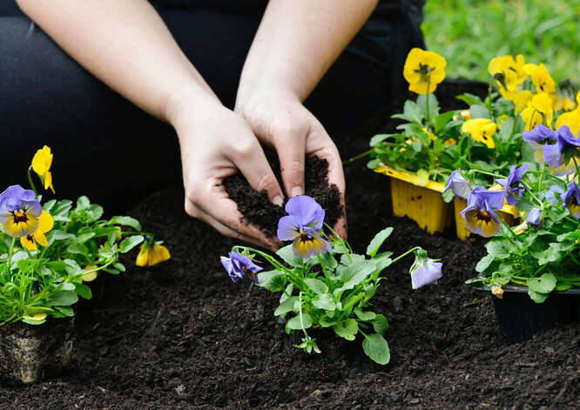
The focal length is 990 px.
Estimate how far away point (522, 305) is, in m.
0.880
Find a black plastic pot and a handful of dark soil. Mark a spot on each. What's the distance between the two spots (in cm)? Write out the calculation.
Black plastic pot: at (533, 312), depth ≈ 88.0 cm
Handful of dark soil: at (273, 212), depth ≈ 99.0 cm
Offset in the image plane ≈ 24.8 cm
Depth offset = 99.0 - 88.0 = 11.0 cm
Straight-line distance = sqrt(offset in the image plane^2 + depth offset^2) = sqrt(24.8^2 + 11.0^2) = 27.1 cm
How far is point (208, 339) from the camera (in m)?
0.969
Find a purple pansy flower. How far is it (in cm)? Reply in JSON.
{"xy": [303, 226], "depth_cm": 85.6}
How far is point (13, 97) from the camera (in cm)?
116.6
